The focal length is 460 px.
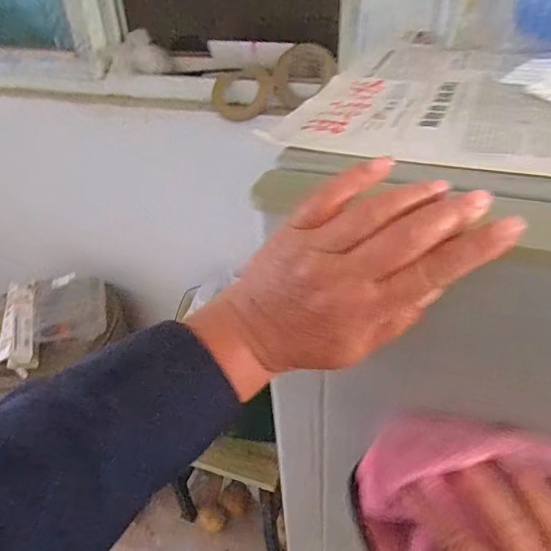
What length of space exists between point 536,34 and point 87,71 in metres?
0.919

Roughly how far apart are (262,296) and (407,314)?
8.1 centimetres

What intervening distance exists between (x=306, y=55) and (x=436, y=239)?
2.392 ft

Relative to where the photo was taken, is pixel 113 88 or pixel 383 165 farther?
pixel 113 88

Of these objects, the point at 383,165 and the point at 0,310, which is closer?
the point at 383,165

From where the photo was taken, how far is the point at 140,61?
968 millimetres

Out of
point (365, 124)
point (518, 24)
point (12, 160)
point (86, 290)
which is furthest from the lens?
point (12, 160)

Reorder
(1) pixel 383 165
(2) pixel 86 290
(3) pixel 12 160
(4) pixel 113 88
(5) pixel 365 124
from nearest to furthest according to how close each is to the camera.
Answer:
(1) pixel 383 165, (5) pixel 365 124, (4) pixel 113 88, (2) pixel 86 290, (3) pixel 12 160

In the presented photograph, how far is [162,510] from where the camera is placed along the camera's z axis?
146.3 cm

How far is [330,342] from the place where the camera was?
25.7 centimetres

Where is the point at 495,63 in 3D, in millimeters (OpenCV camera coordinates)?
(236, -227, 490)

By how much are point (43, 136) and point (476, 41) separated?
1.483m

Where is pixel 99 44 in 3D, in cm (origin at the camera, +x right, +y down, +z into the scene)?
(-37.8, -49.5, 98.2)

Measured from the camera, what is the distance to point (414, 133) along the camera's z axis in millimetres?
335

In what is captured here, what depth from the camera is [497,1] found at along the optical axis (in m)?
0.515

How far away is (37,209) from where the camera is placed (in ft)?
5.471

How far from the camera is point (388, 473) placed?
0.316 meters

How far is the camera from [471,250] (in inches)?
8.66

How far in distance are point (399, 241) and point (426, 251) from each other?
0.046 ft

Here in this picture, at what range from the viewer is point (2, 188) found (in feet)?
5.354

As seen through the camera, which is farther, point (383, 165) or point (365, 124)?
point (365, 124)

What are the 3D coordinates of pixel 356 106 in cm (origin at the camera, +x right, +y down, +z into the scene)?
(7.1, -14.8, 40.2)

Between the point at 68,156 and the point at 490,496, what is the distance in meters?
1.731
